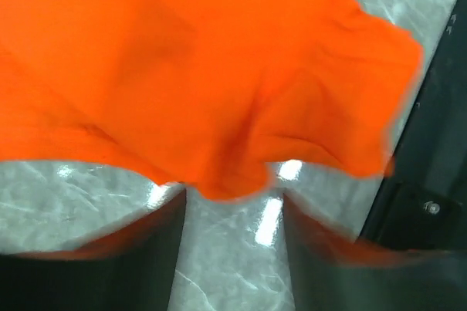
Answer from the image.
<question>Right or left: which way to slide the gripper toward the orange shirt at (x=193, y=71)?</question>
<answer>Left.</answer>
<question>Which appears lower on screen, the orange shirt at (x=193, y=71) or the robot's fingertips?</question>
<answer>The robot's fingertips.</answer>
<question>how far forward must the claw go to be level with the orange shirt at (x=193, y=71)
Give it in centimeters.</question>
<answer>Approximately 14.1 cm.</answer>
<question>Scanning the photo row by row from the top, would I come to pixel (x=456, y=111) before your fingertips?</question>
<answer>Yes.</answer>
